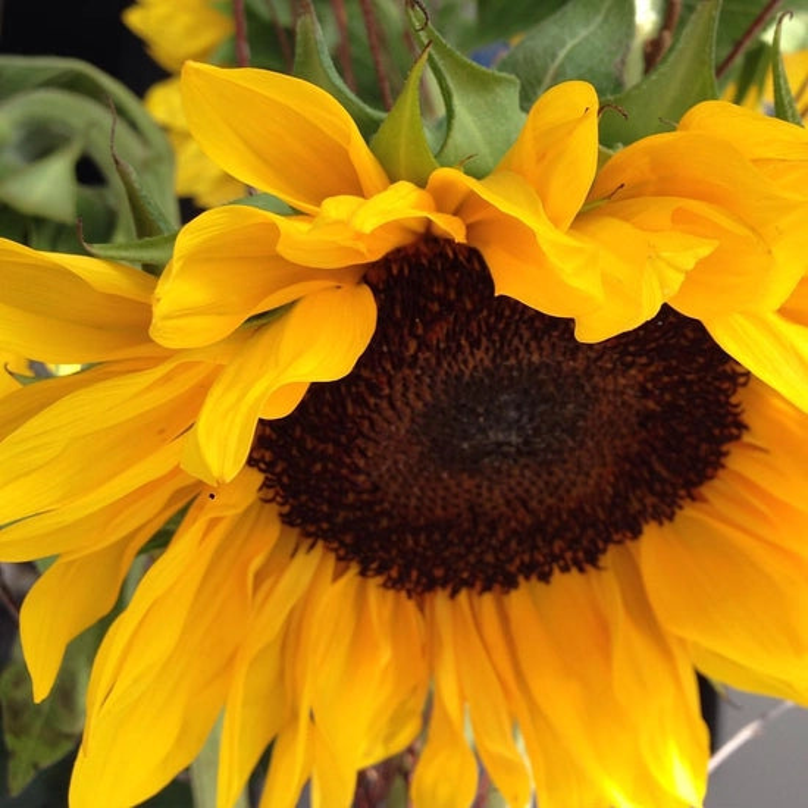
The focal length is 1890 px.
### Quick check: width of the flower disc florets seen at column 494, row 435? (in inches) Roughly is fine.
Roughly 3 in.

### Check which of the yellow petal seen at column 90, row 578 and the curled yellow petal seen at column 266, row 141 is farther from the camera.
The yellow petal.

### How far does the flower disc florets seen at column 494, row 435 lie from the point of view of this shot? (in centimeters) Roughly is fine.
Roughly 43 cm.

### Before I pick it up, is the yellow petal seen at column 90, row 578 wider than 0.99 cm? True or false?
True.

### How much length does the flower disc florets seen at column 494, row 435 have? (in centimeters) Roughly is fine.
Roughly 11 cm.

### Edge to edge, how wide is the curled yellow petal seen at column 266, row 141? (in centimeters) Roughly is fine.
Roughly 2 cm.

